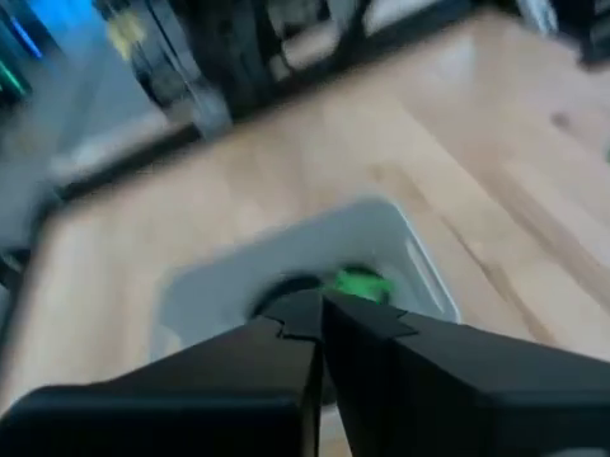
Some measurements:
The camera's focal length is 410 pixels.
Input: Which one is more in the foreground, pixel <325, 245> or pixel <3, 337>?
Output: pixel <325, 245>
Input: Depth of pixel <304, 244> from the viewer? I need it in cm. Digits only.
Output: 32.9
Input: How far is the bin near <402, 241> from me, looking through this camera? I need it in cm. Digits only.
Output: 31.1
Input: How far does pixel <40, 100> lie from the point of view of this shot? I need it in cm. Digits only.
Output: 337.5
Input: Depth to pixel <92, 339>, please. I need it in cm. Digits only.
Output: 41.9
